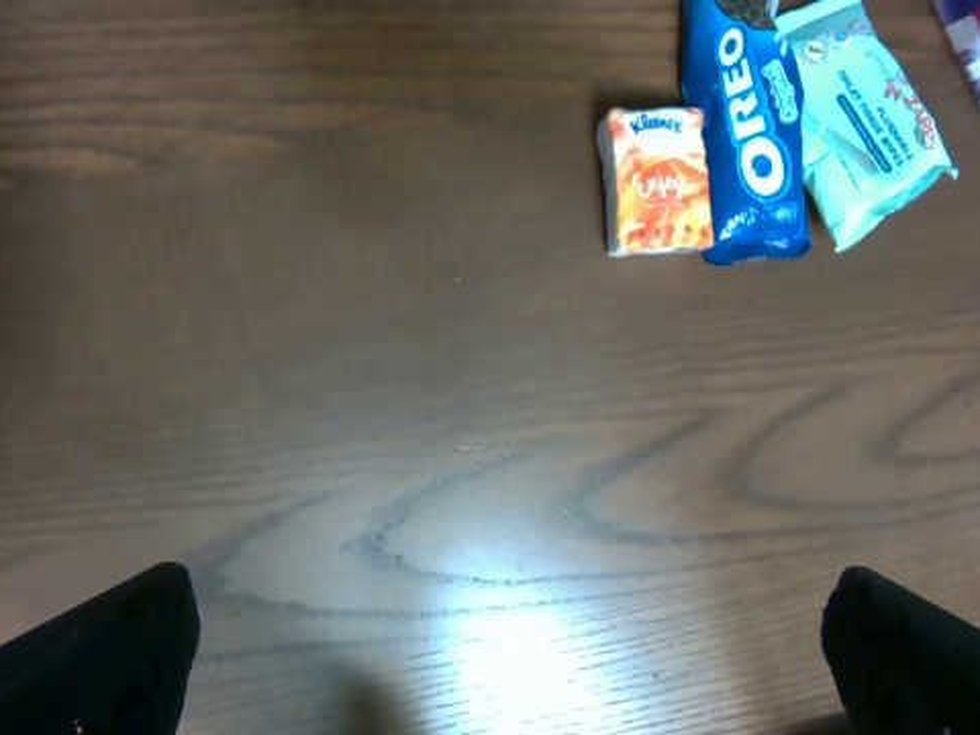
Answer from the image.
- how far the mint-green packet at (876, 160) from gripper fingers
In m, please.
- It measures 0.351 m.
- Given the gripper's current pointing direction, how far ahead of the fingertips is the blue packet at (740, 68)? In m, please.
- 0.304 m.
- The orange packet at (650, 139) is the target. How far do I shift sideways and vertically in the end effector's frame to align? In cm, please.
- The gripper should go 7.3 cm right and 2.9 cm up.
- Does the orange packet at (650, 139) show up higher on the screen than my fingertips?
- Yes.
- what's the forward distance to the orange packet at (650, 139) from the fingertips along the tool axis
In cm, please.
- Approx. 28.2 cm.
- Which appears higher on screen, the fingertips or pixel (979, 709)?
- The fingertips are higher in the image.
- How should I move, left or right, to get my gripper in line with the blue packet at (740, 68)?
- Right for the blue packet at (740, 68).
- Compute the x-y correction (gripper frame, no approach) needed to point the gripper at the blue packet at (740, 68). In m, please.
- The sideways and vertical offset from the gripper's axis to the blue packet at (740, 68) is 0.121 m right and 0.062 m up.
